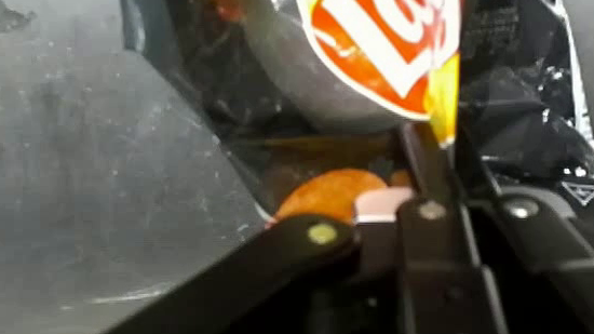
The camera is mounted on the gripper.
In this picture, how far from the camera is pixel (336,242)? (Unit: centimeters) Close to 12.1 cm.
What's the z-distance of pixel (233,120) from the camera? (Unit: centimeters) It's about 16.5 cm away.
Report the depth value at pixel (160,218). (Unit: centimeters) It's about 24.7 cm away.
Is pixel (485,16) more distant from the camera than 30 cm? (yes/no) no
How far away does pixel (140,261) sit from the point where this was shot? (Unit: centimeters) It's 25.1 cm away.
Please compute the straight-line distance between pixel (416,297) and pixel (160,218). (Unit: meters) roughly 0.156 m
